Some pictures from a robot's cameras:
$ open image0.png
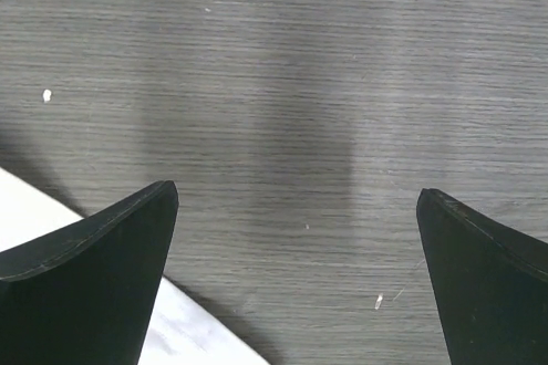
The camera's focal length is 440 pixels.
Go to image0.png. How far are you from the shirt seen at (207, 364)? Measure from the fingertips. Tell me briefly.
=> Roughly 0.107 m.
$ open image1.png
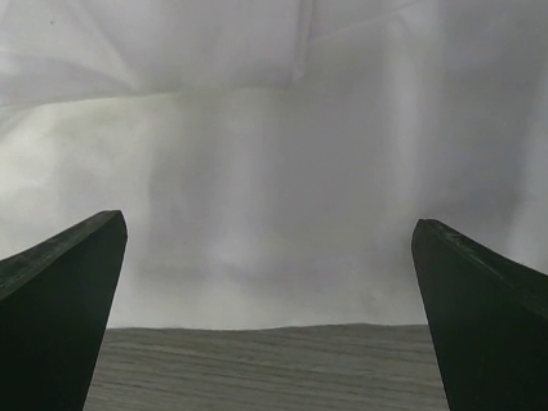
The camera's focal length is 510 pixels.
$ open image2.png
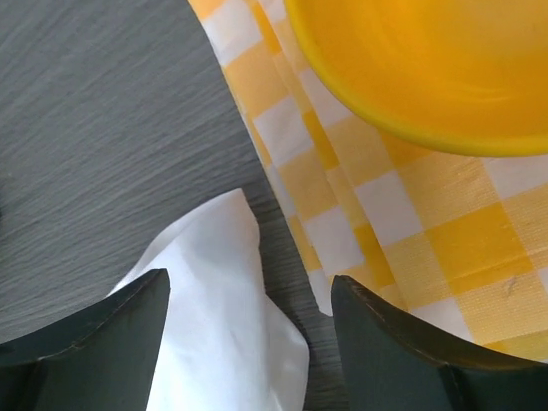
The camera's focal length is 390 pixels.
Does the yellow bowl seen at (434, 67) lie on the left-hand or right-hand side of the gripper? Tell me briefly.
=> Right, as far as I can tell.
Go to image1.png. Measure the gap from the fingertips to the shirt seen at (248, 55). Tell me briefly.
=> The shirt seen at (248, 55) is 0.055 m away.
